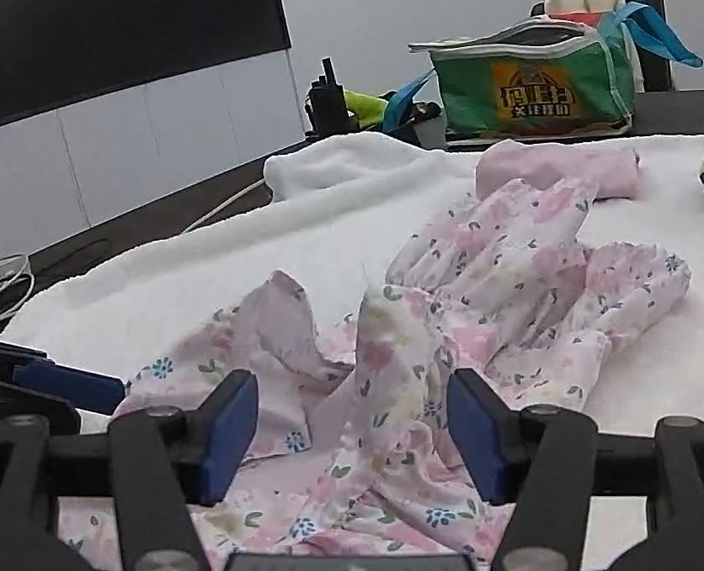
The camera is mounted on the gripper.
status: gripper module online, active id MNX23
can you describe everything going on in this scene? a crumpled pale pink floral garment or cloth lies on a white fuzzy blanket spread over a table, with black and blue gripper fingers in the foreground. behind it are a green bag with a yellow and black printed label, a black walkie-talkie and something bright yellow-green. a big dark panel that looks like a screen fills the upper left corner, with a pale wall behind.
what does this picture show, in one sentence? a robot gripper is in front of a rumpled pink flowery cloth on a white blanket, with a green bag and a walkie-talkie in the background.
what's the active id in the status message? the active id is MNX23.
Who's closer to the camera, the point at 488,277 or the point at 312,69? the point at 488,277
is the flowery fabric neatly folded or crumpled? it's crumpled up in a loose heap.
